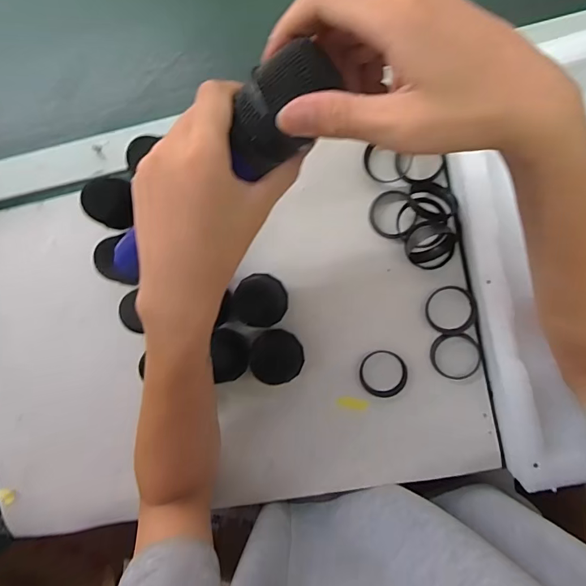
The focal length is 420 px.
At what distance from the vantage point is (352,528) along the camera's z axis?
0.397 metres

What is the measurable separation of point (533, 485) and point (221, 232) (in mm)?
331

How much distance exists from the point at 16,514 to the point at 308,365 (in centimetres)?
36.4

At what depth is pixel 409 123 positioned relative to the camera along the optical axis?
0.193 metres

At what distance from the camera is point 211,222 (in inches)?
8.92

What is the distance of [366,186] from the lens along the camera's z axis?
0.389m

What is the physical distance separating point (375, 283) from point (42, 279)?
1.138 feet

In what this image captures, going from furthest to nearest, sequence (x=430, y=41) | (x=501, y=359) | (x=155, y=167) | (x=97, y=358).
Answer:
(x=97, y=358) → (x=501, y=359) → (x=155, y=167) → (x=430, y=41)

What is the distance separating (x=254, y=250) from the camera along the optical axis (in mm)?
396

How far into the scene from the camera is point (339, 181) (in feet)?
1.282

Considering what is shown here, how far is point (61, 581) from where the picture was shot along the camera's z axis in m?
0.800

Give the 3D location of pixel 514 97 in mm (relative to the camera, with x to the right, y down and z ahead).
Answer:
(99, -87, 187)

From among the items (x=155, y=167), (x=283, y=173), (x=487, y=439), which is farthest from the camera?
(x=487, y=439)

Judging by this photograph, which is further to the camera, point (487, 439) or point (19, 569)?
point (19, 569)

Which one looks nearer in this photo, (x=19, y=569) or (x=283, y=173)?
(x=283, y=173)

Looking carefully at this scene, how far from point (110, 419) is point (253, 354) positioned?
0.776 ft

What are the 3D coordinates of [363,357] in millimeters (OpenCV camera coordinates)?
(68, 62, 404)

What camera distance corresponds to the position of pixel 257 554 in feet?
1.169

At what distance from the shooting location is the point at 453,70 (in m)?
0.183

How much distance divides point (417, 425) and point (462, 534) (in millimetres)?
107

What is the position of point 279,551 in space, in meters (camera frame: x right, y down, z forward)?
(-0.012, 0.229, 0.373)

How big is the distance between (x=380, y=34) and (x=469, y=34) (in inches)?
1.49

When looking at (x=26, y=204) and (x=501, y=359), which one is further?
(x=26, y=204)
